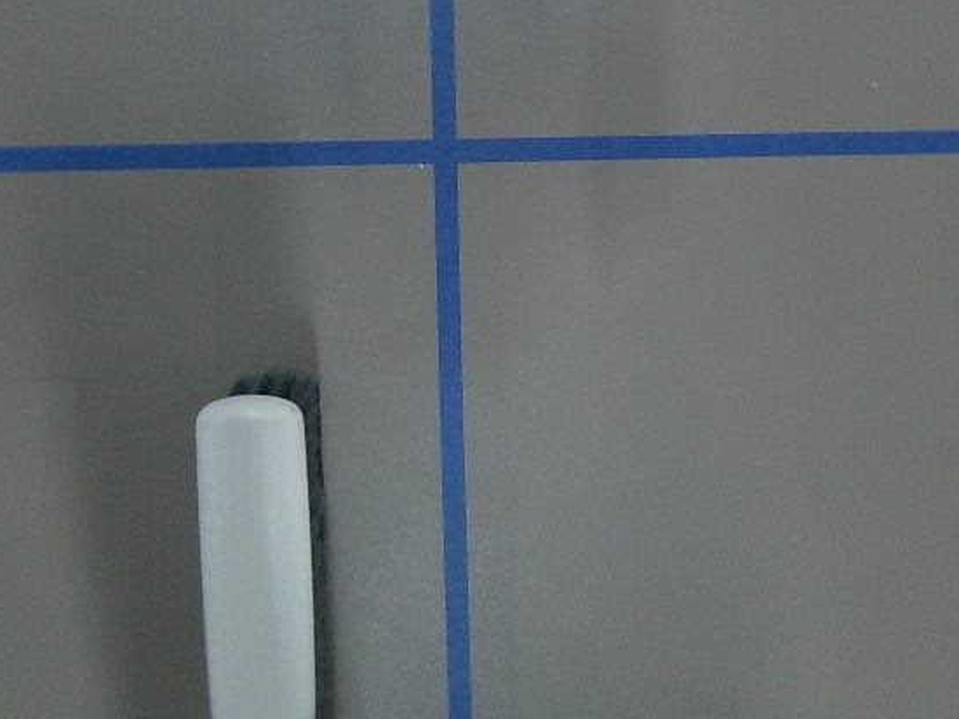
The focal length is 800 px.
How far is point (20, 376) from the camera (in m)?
0.33
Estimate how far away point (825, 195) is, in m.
0.35
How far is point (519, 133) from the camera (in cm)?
33.7
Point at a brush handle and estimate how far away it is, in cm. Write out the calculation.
Location: (253, 484)
Endpoints: (202, 560), (310, 555)
Size in pixels = √((310 - 202)² + (560 - 555)²) = 108 px
Physical size ≈ 3.7 cm
Depth = focal length · physical size / size in pixels = 800 · 3.7 / 108 = 27.4 cm
